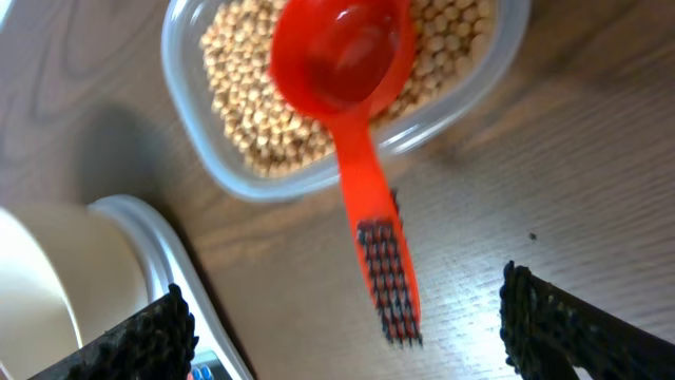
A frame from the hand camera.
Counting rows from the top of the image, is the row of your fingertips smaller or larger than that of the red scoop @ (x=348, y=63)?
larger

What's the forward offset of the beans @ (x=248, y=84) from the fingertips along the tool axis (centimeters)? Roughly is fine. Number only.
11

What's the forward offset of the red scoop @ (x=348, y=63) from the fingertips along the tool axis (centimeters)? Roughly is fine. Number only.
10

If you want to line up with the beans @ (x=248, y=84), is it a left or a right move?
left

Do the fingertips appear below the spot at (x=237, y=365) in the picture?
no

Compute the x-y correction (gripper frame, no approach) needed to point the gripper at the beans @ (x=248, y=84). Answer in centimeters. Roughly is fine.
left: 5, up: 5

